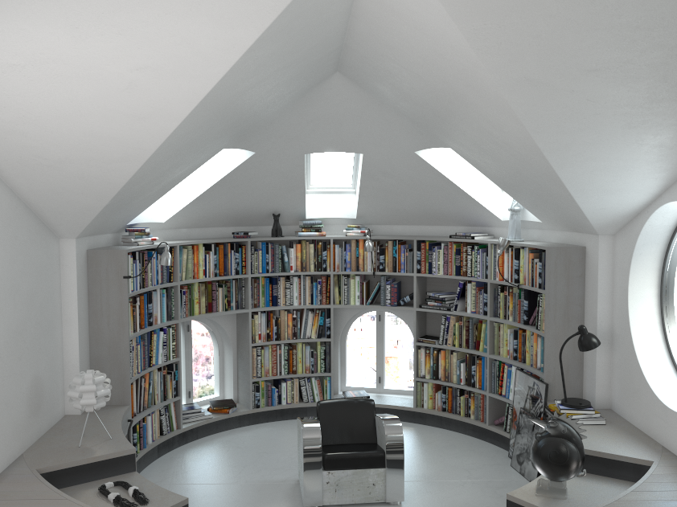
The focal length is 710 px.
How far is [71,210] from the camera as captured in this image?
5.25m

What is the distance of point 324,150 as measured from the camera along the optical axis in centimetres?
697

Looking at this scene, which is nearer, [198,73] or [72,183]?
[198,73]

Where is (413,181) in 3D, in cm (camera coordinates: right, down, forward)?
(76, -74, 724)

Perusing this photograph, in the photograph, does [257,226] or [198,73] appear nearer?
[198,73]

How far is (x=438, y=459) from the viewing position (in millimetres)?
6829

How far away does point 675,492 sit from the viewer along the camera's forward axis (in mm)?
4412

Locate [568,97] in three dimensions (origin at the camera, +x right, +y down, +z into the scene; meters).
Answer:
(1.25, -0.85, 3.89)

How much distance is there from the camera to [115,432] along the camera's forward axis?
5.48 metres

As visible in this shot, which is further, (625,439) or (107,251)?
(107,251)

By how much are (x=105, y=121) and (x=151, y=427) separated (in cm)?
369

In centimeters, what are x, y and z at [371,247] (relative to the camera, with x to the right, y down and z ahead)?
(35, -6, 759)

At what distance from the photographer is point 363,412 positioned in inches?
246

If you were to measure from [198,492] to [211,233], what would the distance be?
2.84 metres

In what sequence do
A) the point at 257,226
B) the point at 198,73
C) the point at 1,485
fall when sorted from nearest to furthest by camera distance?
the point at 198,73
the point at 1,485
the point at 257,226

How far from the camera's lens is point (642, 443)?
17.3ft

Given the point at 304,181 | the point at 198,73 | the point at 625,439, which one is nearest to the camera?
the point at 198,73

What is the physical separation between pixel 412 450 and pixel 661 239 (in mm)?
3091

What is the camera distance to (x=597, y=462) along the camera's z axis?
5110 mm

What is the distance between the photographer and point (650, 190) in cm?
511

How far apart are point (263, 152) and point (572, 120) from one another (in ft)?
10.9

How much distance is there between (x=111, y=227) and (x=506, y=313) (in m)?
3.85

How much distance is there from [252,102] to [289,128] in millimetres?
1639
